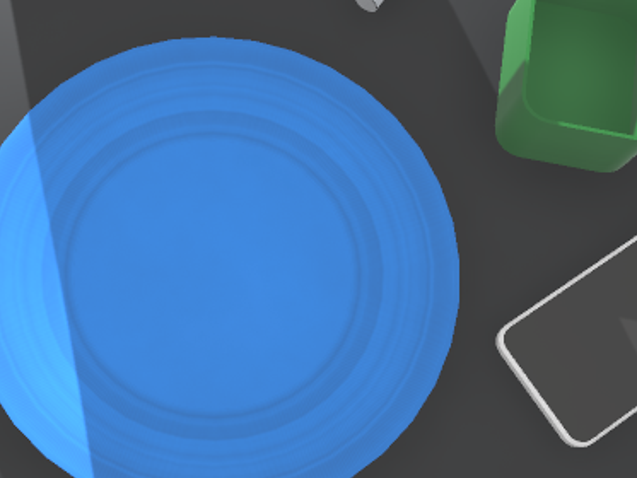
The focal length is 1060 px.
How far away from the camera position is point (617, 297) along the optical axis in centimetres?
56.1

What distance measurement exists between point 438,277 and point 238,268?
10.2cm

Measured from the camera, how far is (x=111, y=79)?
0.549 metres

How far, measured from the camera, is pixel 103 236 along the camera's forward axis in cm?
53.8

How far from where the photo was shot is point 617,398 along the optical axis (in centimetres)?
54.5

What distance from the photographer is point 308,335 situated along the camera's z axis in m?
0.538

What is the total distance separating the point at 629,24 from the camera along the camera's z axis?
0.615m

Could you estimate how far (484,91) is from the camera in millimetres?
594

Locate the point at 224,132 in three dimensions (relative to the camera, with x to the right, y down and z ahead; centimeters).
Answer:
(-5.0, -5.7, 56.2)

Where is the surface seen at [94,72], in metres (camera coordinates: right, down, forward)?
(-0.116, -0.087, 0.546)

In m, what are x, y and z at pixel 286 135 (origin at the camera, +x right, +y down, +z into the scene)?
(-0.017, -0.055, 0.563)

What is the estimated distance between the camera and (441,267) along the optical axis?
0.542 m

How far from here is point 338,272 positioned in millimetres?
549
